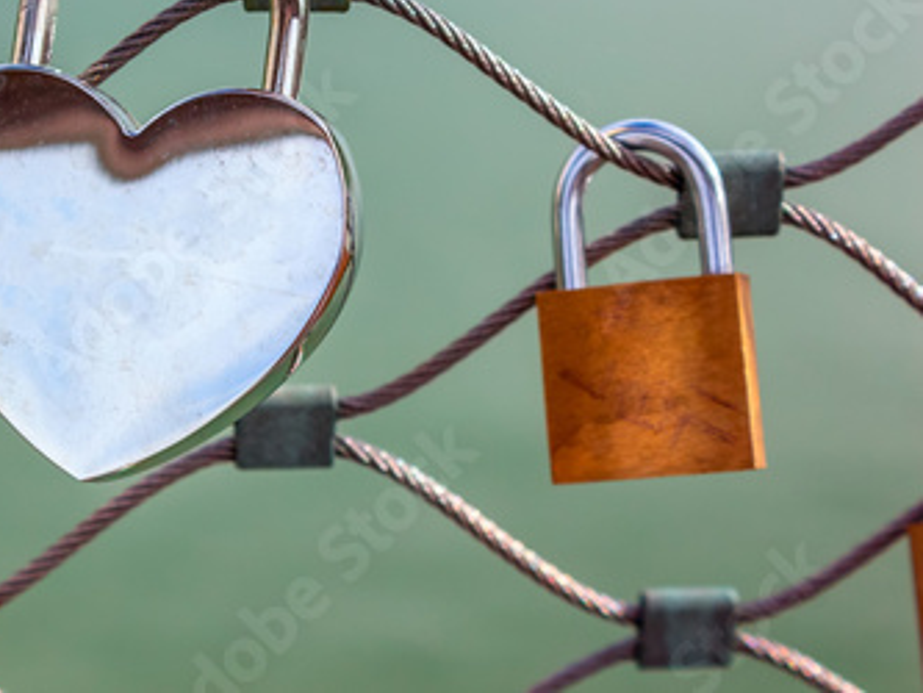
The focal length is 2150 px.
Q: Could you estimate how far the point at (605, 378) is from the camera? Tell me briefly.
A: Looks like 11.1 inches.
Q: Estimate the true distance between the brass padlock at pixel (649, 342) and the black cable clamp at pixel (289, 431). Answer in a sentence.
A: They're about 2.4 inches apart.
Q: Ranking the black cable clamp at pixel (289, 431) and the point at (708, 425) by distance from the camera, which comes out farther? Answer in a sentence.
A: The more distant is the black cable clamp at pixel (289, 431).
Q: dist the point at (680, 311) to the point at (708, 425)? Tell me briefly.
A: roughly 0.6 inches
